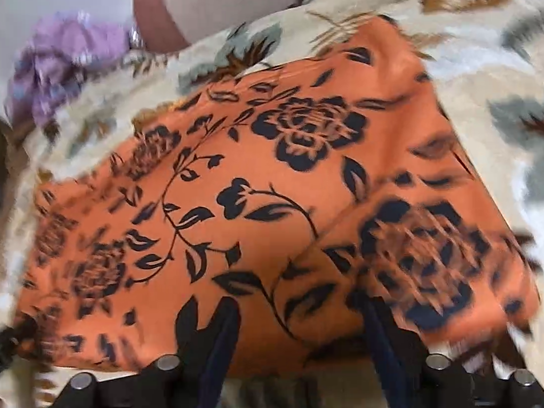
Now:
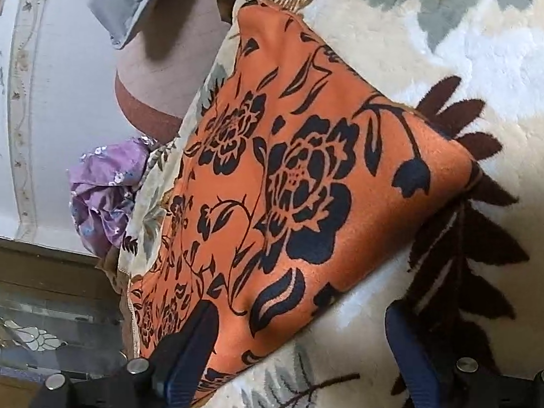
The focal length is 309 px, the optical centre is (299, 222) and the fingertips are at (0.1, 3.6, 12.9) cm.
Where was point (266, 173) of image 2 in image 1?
[367, 210]
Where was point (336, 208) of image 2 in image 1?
[459, 303]
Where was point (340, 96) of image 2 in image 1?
[477, 206]
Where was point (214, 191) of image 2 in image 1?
[266, 174]
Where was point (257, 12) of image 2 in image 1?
[394, 36]
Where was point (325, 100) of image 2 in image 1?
[461, 198]
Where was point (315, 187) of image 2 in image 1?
[443, 272]
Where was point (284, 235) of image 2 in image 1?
[407, 301]
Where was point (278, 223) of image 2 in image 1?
[392, 280]
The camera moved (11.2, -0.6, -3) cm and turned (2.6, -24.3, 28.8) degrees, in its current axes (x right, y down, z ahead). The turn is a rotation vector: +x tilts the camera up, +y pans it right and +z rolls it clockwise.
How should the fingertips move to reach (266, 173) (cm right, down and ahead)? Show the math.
In image 1: (367, 210)
Lens distortion: small
Corrected for the turn = (367, 210) rotated by (-2.6, 24.3, -28.8) degrees = (507, 148)
Disparity in x = 507 − 266 = 241 px
Pixels from centre = 507 − 299 = 208 px
Depth = (focal length × move right − pixels from centre × move ahead) ÷ disparity = (309 × 11.2 − 208 × (-3)) ÷ 241 = (3460.8 − (-624)) ÷ 241 = 4084.8 ÷ 241 = 16.9 cm
Right of the camera = (x − centre x) × depth ÷ focal length = (266 − 299) × 16.9 ÷ 309 = -1.8 cm
Down from the camera = (y − centre y) × depth ÷ focal length = (173 − 222) × 16.9 ÷ 309 = -2.7 cm
From the fingertips = (right, down, depth) − fingertips = (-1.8, -2.7, 16.9) − (0.1, 3.6, 12.9) = (-1.9, -6.3, 4.0) cm
Would closing now pinch that exact spot? no
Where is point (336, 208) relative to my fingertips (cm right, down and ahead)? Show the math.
In image 1: (459, 303)
Lens distortion: too large to triangulate
Depth by eye ≈ 11.3 cm
Right of the camera = (x − centre x) × depth ÷ focal length = (336 − 299) × 11.3 ÷ 309 = 1.4 cm
Down from the camera = (y − centre y) × depth ÷ focal length = (208 − 222) × 11.3 ÷ 309 = -0.5 cm
From the fingertips = (right, down, depth) − fingertips = (1.4, -0.5, 11.3) − (0.1, 3.6, 12.9) = (1.3, -4.1, -1.6) cm
Would closing now pinch that exact spot? no
